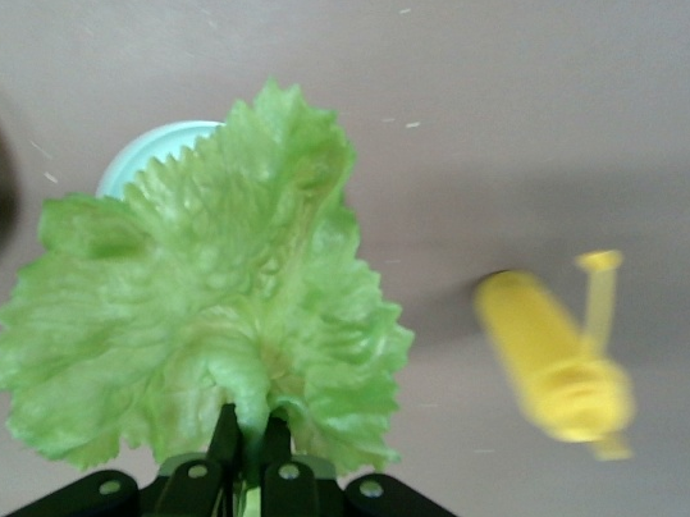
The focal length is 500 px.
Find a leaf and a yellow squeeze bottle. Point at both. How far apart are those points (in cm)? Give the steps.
Leaf: pixel (205, 332), depth: about 15.1 cm
Yellow squeeze bottle: pixel (553, 357), depth: about 27.0 cm
Difference across the image: about 17.3 cm
Depth difference = 27.0 - 15.1 = 11.9 cm
Straight-line distance = sqrt(difference across the image^2 + depth difference^2) = sqrt(17.3^2 + 11.9^2) = 21.0 cm
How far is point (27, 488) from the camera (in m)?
0.558
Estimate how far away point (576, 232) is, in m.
0.367
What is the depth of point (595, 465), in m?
0.428
